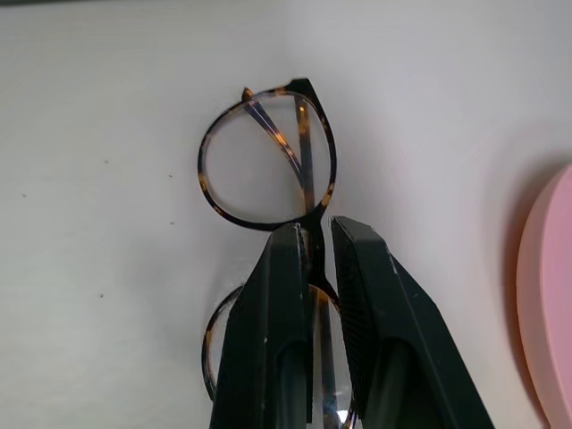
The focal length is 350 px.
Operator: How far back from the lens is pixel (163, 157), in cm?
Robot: I'd say 11.7 cm.
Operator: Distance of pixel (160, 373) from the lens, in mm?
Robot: It's 102 mm away.
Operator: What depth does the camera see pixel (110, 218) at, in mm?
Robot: Pixel (110, 218) sits about 107 mm away.
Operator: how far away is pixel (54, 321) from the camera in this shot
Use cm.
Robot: Estimated at 9.5 cm.
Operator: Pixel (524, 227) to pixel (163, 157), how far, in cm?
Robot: Close to 19.2 cm.
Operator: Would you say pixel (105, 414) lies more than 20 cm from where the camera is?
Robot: No.
